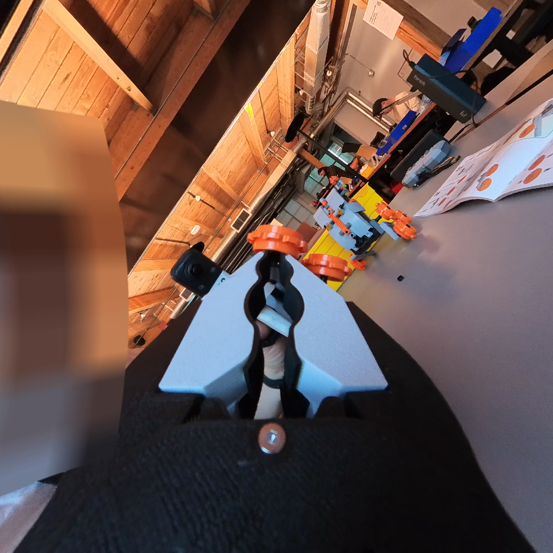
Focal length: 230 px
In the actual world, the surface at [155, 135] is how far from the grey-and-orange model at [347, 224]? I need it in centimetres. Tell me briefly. Roughly 330.1 cm in a straight line.
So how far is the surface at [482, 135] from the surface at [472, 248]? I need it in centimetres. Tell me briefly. Around 33.9 cm, point to point.
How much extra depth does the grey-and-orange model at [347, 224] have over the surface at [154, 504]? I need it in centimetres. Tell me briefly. Estimated 35.1 cm.
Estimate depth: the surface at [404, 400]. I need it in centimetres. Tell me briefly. Roughly 6.1 cm from the viewpoint.
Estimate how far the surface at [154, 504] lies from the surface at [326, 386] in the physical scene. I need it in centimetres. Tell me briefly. roughly 4.4 cm
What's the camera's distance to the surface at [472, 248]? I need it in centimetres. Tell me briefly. Around 22.2 cm.
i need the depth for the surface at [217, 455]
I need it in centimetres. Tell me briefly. The camera is 4.7 cm from the surface at [217, 455].
